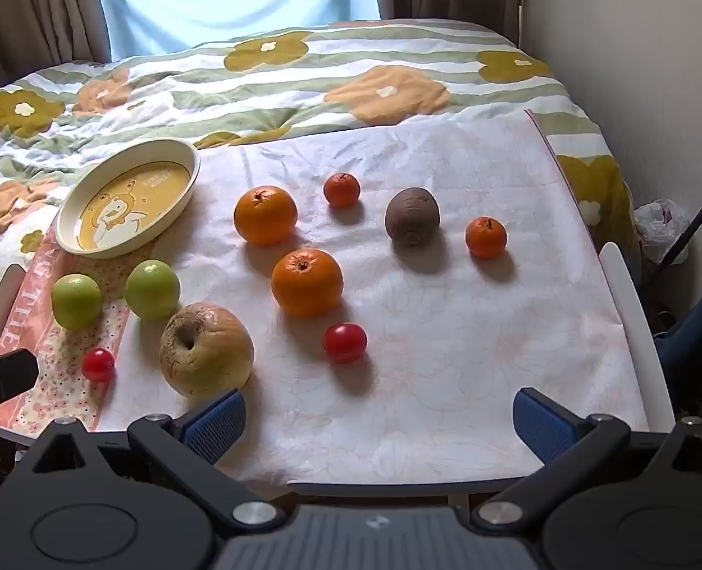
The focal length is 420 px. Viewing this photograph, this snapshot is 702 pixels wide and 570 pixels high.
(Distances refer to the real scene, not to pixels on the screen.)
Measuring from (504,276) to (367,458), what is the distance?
19.9 centimetres

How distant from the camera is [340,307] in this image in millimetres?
352

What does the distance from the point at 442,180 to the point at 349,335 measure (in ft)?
0.73

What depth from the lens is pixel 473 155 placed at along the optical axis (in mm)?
464

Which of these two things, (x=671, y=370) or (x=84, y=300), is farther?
(x=671, y=370)

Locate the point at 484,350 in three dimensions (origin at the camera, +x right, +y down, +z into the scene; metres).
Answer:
(0.105, 0.052, 0.316)

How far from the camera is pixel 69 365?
13.25 inches

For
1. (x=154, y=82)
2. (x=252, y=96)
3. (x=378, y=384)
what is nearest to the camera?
(x=378, y=384)

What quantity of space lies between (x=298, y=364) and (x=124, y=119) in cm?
104.5

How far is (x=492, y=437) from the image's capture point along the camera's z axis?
27.2 centimetres

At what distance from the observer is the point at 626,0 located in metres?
0.68

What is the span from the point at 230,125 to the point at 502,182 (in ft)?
2.29

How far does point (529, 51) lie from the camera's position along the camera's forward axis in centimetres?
126.3

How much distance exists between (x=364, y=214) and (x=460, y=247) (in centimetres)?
10.2

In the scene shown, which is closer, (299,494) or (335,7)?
(299,494)

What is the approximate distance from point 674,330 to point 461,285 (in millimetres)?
350

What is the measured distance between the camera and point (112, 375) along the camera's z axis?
32.3 cm

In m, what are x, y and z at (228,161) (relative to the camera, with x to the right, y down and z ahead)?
(-0.154, -0.155, 0.492)

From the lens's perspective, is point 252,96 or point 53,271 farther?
point 252,96

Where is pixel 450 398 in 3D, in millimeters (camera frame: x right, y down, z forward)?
(73, 84, 296)

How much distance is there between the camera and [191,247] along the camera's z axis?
40.9 cm

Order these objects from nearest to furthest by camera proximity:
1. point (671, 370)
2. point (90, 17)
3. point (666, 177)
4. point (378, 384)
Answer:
point (378, 384), point (671, 370), point (666, 177), point (90, 17)

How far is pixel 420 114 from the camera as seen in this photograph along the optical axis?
867mm
